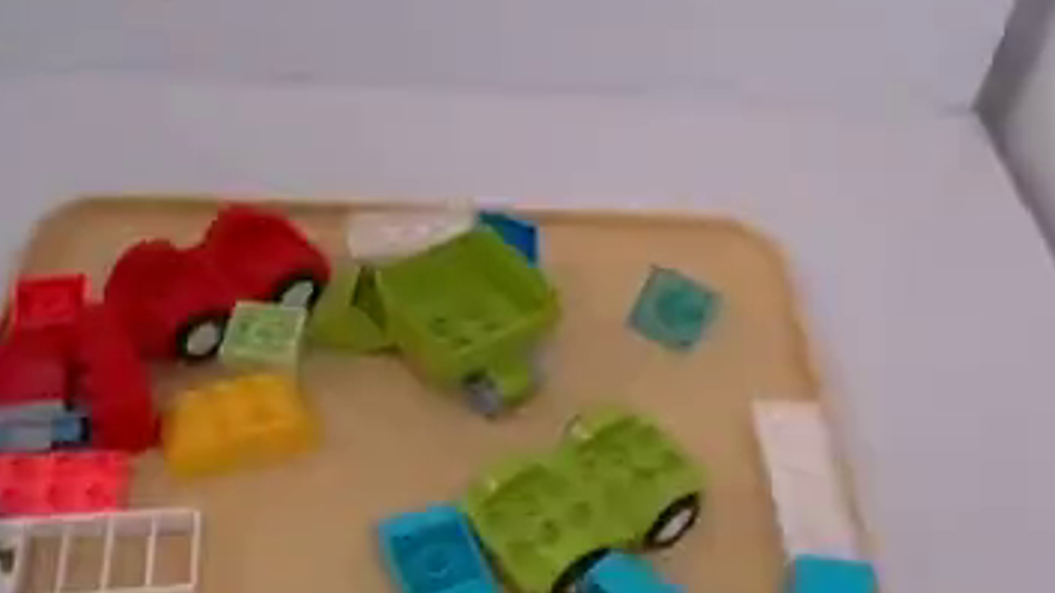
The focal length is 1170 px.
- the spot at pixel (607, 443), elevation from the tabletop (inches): 1
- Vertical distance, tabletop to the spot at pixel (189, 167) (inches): 0
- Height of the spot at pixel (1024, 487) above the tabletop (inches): 0
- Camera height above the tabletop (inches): 16
